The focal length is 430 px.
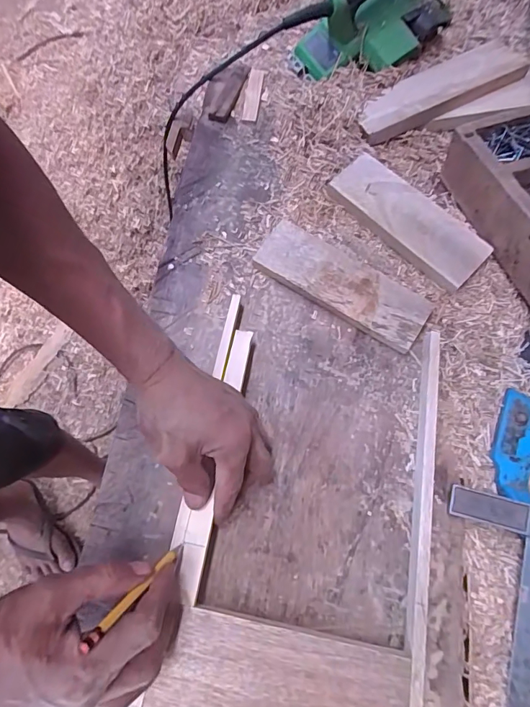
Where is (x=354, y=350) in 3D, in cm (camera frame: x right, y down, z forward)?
(10.0, -0.3, 47.5)

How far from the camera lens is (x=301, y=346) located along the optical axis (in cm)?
47.5

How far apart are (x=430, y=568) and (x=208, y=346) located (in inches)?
12.05

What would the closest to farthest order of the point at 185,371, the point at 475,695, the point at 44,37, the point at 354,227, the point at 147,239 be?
1. the point at 185,371
2. the point at 475,695
3. the point at 354,227
4. the point at 147,239
5. the point at 44,37

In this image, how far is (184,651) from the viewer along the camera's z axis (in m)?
0.346

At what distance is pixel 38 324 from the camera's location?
1218 mm

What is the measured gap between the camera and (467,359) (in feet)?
1.543

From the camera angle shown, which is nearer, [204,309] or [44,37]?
[204,309]

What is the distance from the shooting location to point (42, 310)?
1227mm

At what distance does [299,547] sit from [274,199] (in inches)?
16.05

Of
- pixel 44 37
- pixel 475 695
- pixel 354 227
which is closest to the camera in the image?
pixel 475 695

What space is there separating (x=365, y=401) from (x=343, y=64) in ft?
1.597

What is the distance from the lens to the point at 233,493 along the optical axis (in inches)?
14.16

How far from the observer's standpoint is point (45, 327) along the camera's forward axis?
1.213m

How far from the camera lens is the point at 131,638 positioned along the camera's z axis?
28.5 cm

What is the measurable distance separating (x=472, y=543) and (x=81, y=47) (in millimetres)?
1952

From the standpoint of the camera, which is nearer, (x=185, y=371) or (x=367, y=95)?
(x=185, y=371)

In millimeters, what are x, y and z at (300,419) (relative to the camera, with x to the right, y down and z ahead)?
(37, 69, 443)

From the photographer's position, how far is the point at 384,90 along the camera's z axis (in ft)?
1.975

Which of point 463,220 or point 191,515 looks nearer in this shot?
point 191,515

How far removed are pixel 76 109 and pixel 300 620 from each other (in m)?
1.226

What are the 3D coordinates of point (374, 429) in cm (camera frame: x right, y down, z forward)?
(11.4, 7.9, 44.2)

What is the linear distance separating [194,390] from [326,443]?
167 millimetres
